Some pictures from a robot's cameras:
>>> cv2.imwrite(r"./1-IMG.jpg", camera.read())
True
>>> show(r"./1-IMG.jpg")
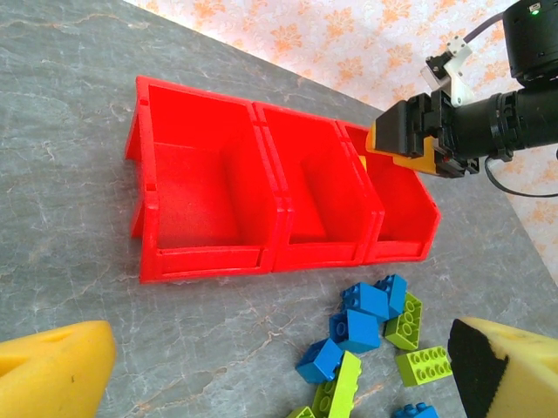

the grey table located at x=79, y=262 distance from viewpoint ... 27.8 centimeters.
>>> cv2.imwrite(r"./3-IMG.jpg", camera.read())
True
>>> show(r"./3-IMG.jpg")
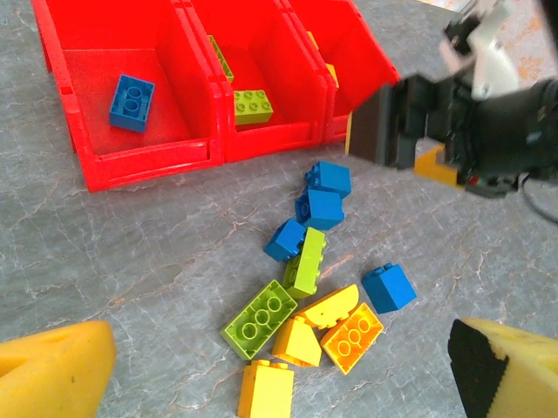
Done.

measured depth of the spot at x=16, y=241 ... 26.0 centimeters.
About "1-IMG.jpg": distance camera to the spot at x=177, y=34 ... 50.8 centimeters.
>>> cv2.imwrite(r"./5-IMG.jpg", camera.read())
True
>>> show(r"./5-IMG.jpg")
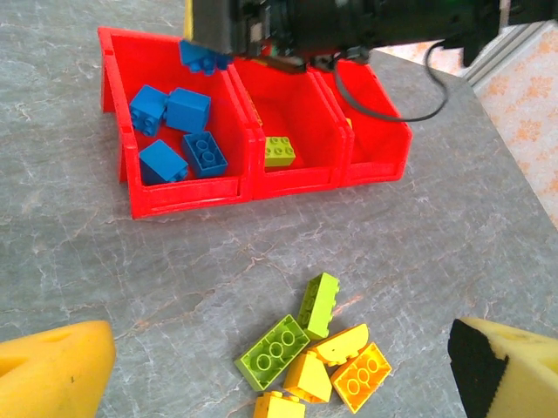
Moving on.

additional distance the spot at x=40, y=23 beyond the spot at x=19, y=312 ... 13.6 centimeters.
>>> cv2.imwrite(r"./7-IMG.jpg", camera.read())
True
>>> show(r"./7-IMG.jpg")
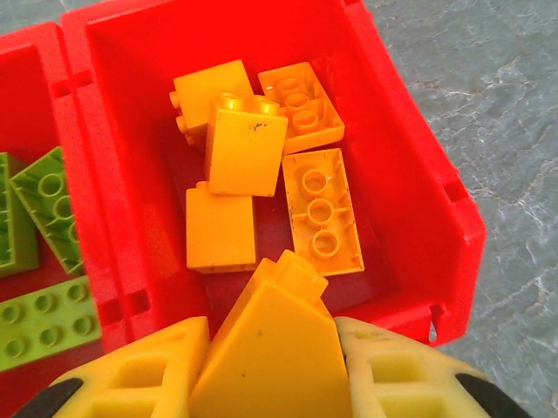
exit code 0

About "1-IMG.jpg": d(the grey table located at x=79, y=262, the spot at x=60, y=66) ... 23.5 centimeters.
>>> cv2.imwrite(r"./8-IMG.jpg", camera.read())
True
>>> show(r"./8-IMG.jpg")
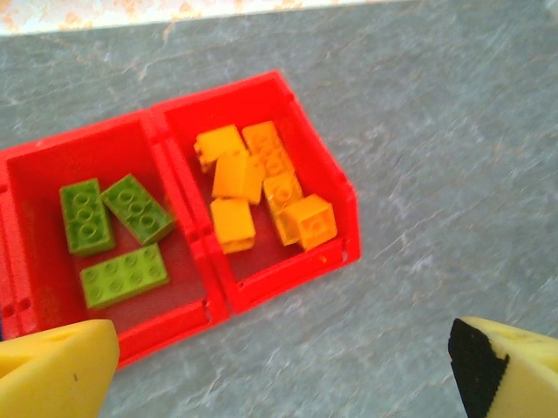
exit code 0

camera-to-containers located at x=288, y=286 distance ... 27.8 centimeters.
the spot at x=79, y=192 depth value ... 30.3 centimeters.
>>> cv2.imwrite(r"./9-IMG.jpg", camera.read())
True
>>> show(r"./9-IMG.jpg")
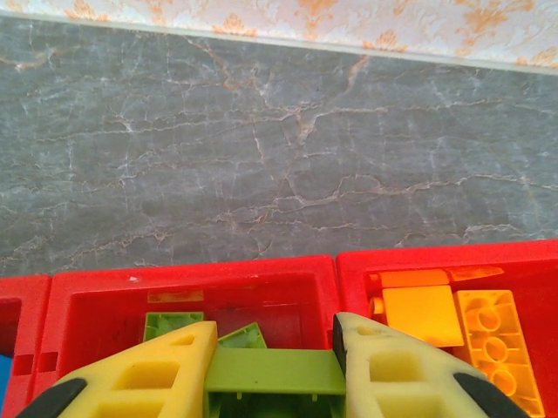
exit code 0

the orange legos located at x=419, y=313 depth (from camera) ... 18.1 centimeters.
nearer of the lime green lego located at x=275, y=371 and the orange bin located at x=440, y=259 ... The lime green lego.
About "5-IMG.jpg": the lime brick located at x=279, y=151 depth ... 42.1 centimeters.
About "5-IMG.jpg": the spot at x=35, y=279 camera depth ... 27.1 centimeters.
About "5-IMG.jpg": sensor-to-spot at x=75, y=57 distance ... 38.9 centimeters.
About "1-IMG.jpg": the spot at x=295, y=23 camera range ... 57.0 centimeters.
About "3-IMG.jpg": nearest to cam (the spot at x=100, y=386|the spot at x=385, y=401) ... The spot at x=100, y=386.
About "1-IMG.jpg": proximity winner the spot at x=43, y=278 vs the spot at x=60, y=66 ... The spot at x=43, y=278.
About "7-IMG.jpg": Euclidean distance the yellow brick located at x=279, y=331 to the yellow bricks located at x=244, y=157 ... 10.4 centimeters.
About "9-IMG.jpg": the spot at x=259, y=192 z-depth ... 24.5 centimeters.
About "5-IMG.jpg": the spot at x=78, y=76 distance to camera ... 38.0 centimeters.
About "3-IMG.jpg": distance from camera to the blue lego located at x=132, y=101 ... 32.3 centimeters.
